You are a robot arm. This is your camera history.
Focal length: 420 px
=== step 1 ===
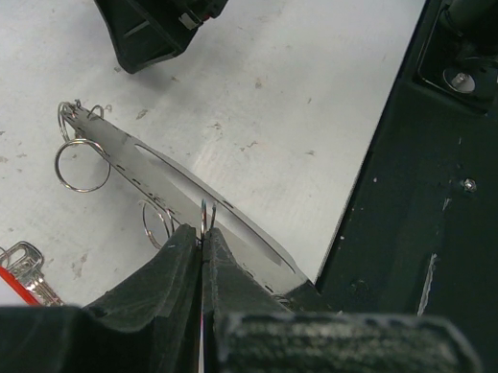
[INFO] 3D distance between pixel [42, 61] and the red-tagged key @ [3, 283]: 6.5 inches
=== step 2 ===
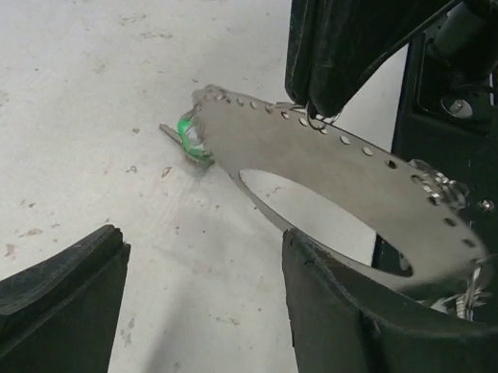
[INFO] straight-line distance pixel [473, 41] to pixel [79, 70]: 14.1 inches
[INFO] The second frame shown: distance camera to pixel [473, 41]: 15.8 inches
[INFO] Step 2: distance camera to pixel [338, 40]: 5.0 inches
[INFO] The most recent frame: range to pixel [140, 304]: 9.4 inches
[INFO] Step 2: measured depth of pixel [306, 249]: 4.6 inches
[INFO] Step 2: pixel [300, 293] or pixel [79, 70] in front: pixel [300, 293]
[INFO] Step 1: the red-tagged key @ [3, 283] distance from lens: 8.4 inches
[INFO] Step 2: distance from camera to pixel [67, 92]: 12.6 inches
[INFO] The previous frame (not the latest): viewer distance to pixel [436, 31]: 15.9 inches
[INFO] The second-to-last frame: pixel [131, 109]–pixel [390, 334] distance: 11.1 inches
